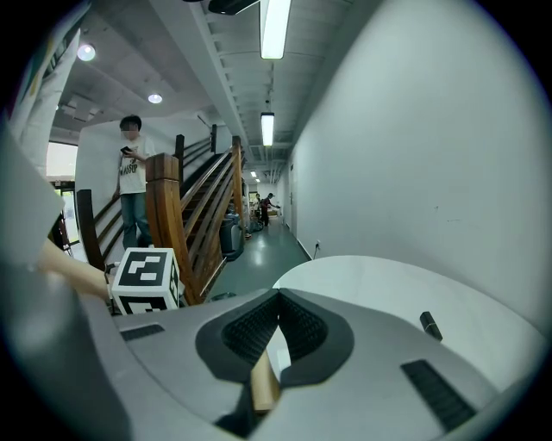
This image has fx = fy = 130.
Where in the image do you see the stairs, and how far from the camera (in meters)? <203, 201>, 1.20 m
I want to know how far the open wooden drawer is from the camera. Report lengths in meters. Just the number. no open wooden drawer in view
